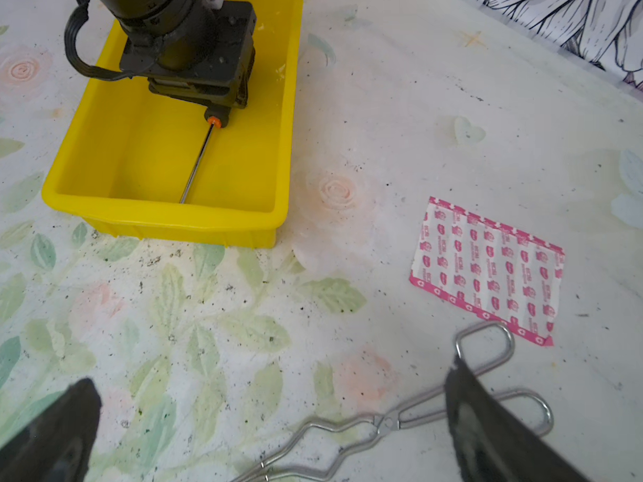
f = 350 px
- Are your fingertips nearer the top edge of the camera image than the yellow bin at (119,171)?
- No
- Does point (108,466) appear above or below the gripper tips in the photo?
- Below
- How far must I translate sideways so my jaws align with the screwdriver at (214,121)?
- Left by 5.5 centimeters
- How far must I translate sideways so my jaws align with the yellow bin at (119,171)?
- Left by 14.5 centimeters
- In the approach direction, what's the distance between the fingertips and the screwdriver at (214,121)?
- About 28.0 centimeters
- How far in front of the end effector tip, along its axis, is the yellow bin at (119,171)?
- About 25.1 centimeters
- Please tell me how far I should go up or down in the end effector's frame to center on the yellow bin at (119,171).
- Down by 5.0 centimeters
